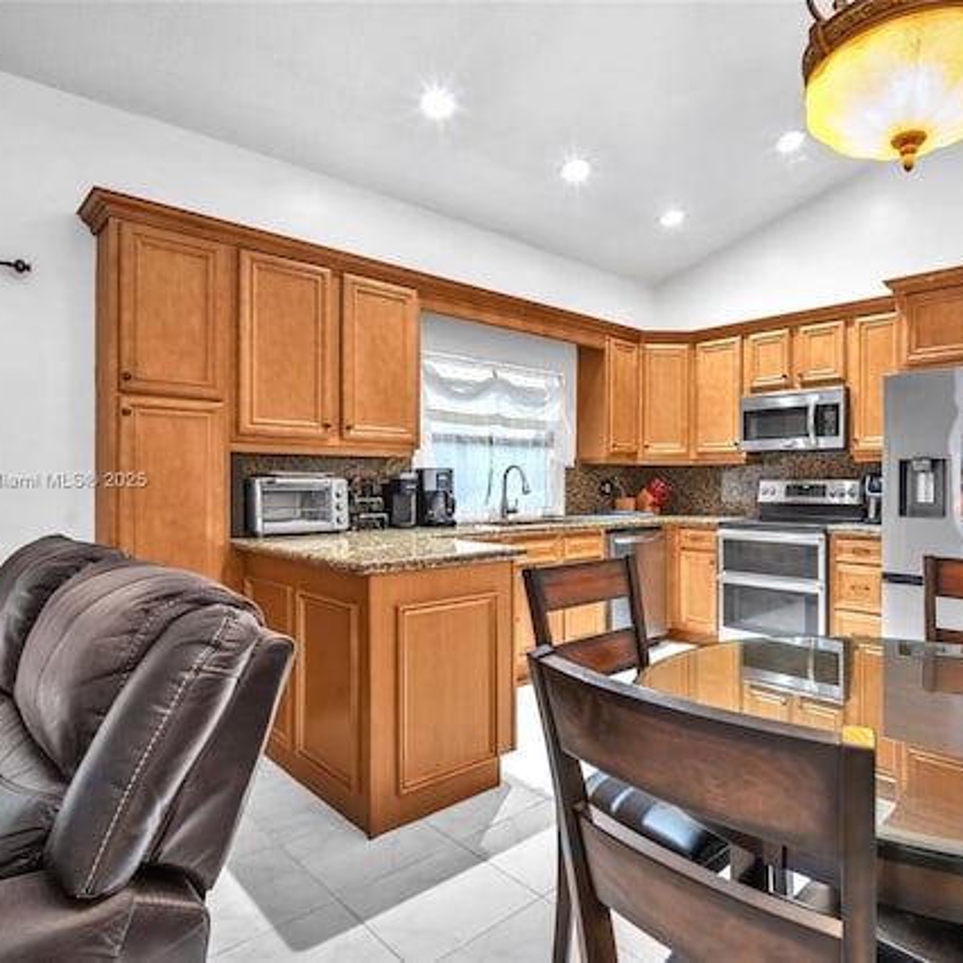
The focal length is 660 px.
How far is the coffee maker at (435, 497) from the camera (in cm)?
390.4
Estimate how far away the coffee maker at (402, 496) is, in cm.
379.6
